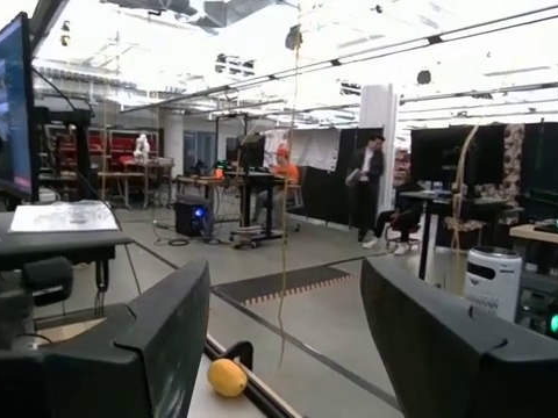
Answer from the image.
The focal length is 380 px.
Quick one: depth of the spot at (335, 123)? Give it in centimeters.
554 centimeters
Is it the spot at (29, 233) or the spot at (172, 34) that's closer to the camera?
the spot at (29, 233)
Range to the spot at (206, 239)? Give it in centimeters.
461 centimeters
